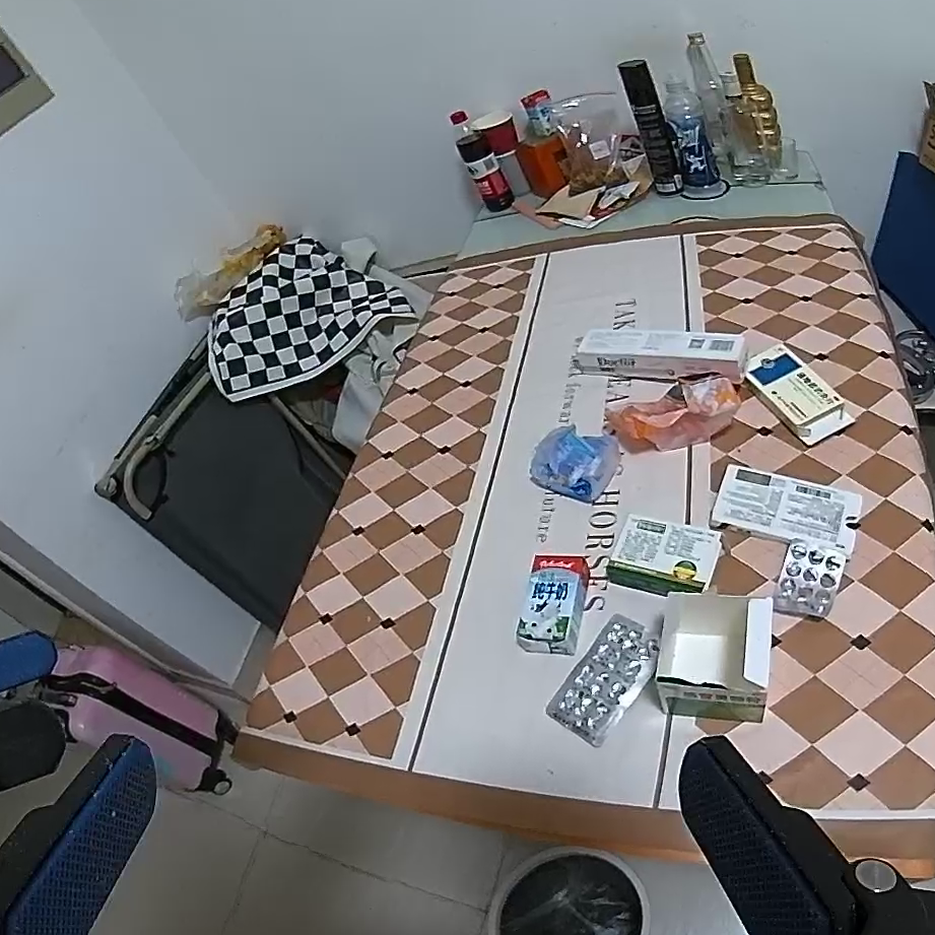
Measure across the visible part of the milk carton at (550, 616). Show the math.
Real size ≈ 8.9 cm
Edges: (544, 651), (563, 556)
Apparent size = √((563 − 544)² + (651 − 556)²) = 97 px
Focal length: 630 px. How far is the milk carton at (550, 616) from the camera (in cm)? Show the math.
Distance = focal length × real size / apparent size = 630 × 8.9 / 97 = 57.8 cm
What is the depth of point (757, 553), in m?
0.504
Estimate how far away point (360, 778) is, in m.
0.557
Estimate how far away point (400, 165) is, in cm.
115.3
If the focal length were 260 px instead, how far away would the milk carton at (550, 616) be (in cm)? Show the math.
Distance = focal length × real size / apparent size = 260 × 8.9 / 97 = 23.9 cm
